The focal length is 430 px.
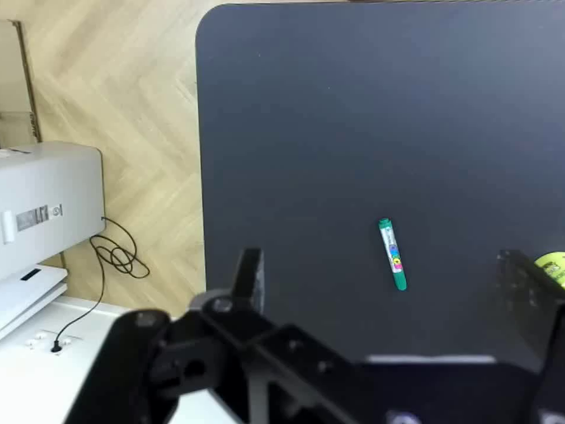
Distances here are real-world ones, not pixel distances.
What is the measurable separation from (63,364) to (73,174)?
2.248ft

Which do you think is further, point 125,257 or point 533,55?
point 125,257

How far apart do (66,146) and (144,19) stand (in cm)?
54.7

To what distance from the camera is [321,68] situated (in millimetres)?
622

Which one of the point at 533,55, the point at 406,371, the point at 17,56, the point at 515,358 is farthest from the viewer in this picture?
the point at 17,56

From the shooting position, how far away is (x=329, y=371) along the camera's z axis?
0.276 ft

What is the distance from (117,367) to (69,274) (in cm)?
196.8

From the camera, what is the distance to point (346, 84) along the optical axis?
618 millimetres

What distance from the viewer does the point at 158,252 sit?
168.7cm

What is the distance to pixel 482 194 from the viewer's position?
0.61 metres

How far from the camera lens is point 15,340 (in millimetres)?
1693

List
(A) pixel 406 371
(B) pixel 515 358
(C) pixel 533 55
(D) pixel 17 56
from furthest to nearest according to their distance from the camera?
(D) pixel 17 56 > (B) pixel 515 358 > (C) pixel 533 55 > (A) pixel 406 371

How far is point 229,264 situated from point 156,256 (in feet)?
3.34

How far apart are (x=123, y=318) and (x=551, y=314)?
0.388ft

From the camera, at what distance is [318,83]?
0.63 metres

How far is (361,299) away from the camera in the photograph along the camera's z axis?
2.334ft

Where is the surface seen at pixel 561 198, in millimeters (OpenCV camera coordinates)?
(388, -18, 585)

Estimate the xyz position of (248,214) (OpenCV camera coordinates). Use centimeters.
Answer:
(-5.7, 0.4, 72.3)

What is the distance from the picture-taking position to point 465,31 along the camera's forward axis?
0.56 metres

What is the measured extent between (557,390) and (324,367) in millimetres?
42

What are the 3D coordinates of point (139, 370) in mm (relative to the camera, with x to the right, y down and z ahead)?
(-30, 33, 92)

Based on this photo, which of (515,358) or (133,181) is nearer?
(515,358)

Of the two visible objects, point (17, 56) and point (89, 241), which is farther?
point (89, 241)
